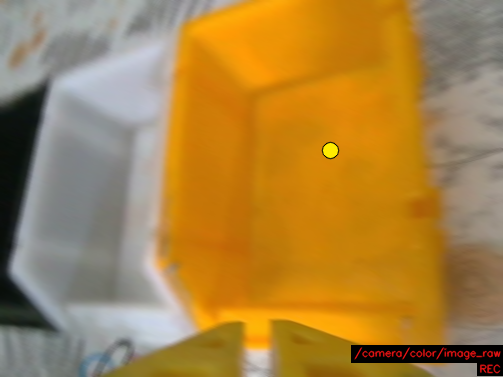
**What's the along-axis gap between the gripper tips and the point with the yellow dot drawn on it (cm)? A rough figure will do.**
~16 cm

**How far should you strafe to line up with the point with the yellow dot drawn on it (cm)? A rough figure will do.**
Right by 5 cm

